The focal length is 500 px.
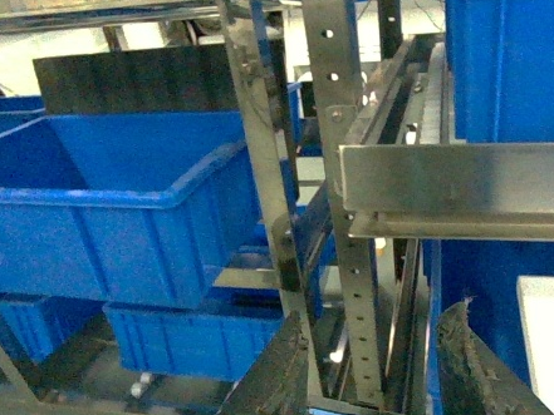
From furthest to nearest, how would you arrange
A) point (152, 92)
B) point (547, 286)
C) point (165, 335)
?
1. point (165, 335)
2. point (152, 92)
3. point (547, 286)

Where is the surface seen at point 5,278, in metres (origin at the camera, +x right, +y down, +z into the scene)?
(-0.378, 0.101, 0.742)

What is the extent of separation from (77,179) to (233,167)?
42.3 cm

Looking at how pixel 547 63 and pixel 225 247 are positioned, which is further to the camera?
pixel 225 247

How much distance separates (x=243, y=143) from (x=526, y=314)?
438 millimetres

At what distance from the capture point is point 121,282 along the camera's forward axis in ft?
2.225

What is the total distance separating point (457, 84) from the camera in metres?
0.456

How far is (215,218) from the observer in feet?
2.255

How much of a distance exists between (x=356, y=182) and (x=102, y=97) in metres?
0.608

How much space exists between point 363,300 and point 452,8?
48.4 cm

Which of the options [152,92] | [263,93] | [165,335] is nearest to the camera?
[263,93]

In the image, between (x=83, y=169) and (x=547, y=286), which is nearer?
(x=547, y=286)

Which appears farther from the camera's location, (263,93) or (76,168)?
(76,168)

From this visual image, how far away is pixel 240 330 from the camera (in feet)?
3.290

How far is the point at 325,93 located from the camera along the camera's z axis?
0.601 m

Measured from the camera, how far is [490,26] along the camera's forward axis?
0.412 meters

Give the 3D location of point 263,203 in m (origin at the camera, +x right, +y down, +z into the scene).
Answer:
(-0.017, -0.005, 0.671)

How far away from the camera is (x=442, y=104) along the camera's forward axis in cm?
63.3

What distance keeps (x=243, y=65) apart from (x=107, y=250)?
286 mm

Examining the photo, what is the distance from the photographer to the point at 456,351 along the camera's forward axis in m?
0.082

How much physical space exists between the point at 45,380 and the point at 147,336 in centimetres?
25.6

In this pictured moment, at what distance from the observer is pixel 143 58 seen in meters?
0.883

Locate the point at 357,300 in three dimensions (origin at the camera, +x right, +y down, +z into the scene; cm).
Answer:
(12.7, 14.6, 78.4)
